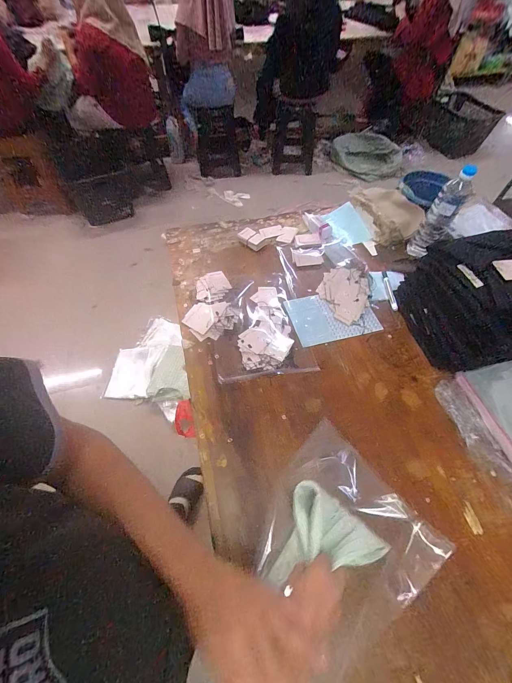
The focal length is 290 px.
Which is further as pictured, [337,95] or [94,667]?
[337,95]

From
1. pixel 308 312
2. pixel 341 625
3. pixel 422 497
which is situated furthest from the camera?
pixel 308 312

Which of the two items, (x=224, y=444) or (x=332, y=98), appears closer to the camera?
(x=224, y=444)

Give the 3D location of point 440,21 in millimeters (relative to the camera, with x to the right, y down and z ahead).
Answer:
(1168, -2020, 1826)

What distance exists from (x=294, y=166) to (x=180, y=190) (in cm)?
101.2

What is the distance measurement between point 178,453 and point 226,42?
7.723 ft

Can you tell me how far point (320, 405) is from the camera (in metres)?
0.662

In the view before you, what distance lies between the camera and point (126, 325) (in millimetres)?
2190

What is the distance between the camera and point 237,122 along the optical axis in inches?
91.87

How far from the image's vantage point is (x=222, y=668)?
10.90 inches

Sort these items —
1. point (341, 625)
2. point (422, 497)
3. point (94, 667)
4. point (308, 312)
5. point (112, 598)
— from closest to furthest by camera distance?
point (94, 667) → point (112, 598) → point (341, 625) → point (422, 497) → point (308, 312)

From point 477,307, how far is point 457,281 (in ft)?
0.227

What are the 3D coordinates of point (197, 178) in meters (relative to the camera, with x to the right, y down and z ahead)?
(-0.498, -1.385, 2.451)

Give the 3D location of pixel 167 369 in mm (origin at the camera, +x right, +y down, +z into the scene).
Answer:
(-431, 137, 1402)

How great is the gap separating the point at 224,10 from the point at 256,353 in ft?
5.976

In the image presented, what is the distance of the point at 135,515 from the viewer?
1.144ft

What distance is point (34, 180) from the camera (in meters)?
2.176

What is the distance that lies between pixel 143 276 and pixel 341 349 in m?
1.656

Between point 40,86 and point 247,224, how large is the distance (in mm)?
1726

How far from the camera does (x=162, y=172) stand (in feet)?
7.652

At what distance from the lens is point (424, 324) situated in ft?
2.361

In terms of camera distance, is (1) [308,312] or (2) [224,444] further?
(1) [308,312]

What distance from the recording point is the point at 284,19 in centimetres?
176.7
